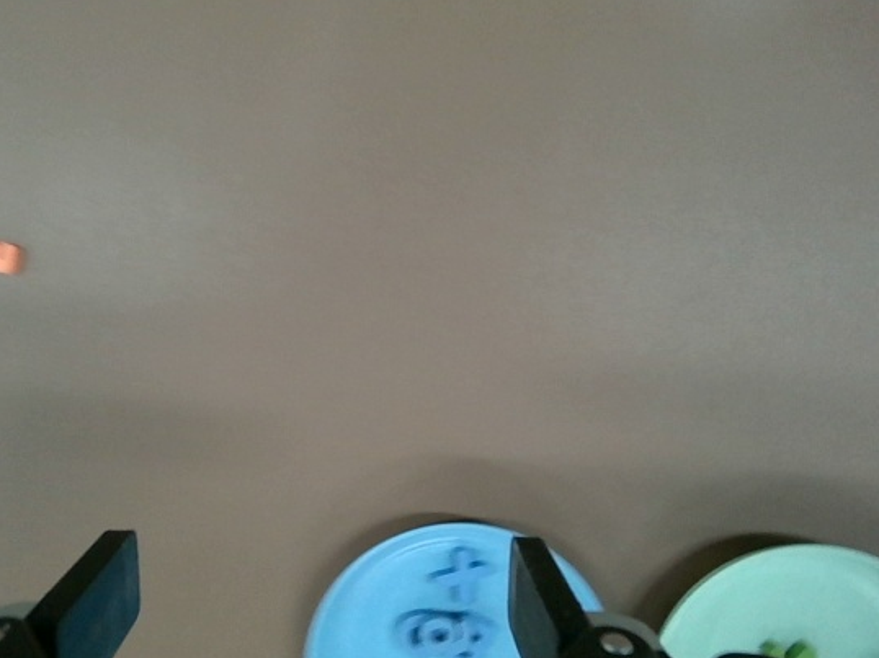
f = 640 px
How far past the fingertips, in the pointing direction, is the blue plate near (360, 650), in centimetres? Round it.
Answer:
25 cm
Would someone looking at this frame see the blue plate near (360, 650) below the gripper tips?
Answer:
yes
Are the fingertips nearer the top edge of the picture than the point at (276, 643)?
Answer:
yes
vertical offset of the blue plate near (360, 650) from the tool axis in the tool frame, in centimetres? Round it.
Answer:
18 cm down
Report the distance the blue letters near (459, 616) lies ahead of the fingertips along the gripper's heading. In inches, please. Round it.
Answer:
10 in
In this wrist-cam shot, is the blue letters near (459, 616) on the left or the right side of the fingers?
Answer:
right
